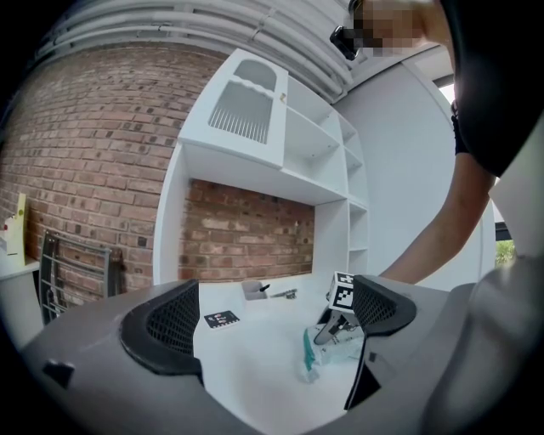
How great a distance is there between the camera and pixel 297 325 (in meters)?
0.345

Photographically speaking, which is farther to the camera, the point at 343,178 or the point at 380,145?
the point at 380,145

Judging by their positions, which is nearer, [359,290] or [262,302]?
[359,290]

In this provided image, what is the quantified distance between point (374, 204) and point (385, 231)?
0.692 feet

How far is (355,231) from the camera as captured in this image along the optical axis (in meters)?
0.774

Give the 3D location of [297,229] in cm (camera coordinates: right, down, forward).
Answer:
(14.0, 8.9, 80.5)

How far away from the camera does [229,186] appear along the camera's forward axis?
60.6 centimetres

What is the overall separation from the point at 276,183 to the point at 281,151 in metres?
0.144

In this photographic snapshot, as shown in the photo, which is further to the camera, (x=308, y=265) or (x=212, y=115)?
(x=308, y=265)

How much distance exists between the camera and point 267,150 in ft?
1.166

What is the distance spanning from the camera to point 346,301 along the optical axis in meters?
0.240

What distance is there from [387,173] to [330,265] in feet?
2.557

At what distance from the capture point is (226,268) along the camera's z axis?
0.562 metres

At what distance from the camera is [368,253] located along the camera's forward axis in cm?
68.5

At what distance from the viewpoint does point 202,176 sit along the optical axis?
1.491 ft

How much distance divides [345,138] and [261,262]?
112.7cm

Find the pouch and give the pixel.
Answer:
[319,353]

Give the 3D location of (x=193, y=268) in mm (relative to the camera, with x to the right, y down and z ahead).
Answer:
(-361, 233, 485)
